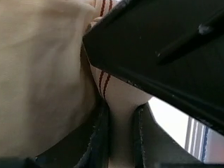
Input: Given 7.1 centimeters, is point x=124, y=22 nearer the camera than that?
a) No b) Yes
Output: a
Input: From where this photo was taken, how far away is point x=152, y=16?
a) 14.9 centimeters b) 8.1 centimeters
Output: b
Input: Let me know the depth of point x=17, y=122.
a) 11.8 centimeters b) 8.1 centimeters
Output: a
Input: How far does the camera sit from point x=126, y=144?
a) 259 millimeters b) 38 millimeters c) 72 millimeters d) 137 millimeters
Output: d
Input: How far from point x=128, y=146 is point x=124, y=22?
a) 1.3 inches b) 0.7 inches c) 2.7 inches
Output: c
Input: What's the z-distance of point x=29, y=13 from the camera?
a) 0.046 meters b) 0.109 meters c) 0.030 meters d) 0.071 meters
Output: b
